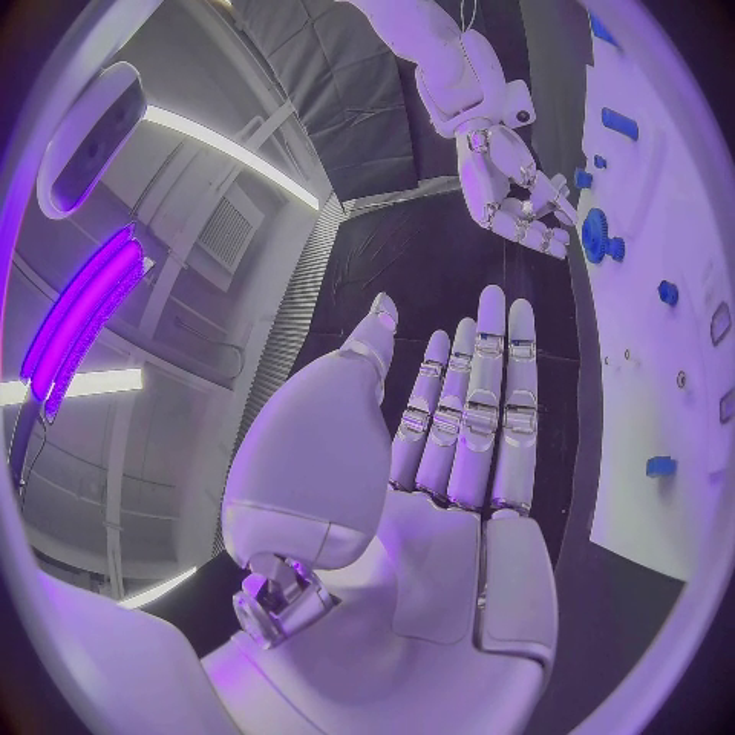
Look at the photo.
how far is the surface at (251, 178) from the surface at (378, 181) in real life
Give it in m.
About 1.5 metres.
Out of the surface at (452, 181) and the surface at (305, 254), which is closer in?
The surface at (452, 181).
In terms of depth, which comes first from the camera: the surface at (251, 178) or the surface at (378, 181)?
The surface at (378, 181).
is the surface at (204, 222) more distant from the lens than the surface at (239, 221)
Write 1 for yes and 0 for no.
0
